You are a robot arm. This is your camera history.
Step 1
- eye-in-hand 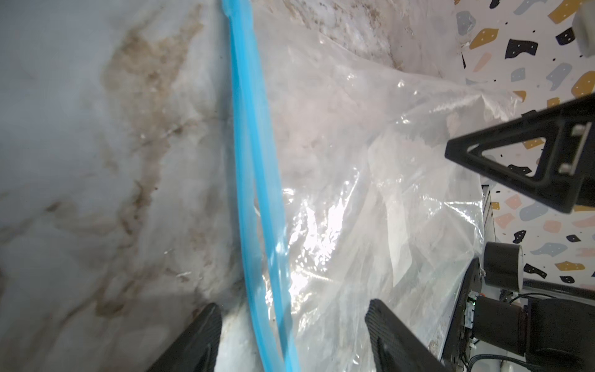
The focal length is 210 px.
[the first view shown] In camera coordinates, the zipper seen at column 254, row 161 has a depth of 4.5 inches.
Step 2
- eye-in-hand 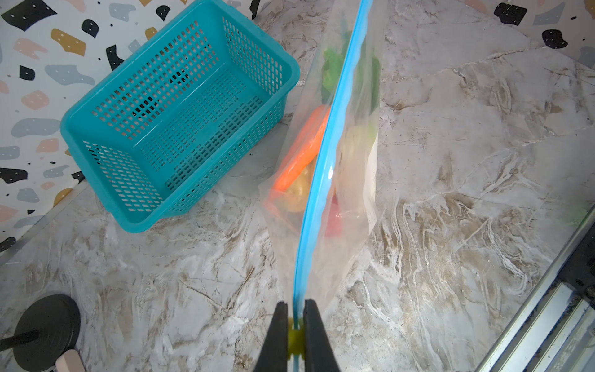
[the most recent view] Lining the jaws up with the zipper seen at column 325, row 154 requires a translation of 0.6 inches to the right and 2.3 inches up.
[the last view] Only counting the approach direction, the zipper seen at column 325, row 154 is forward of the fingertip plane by 1.5 inches.
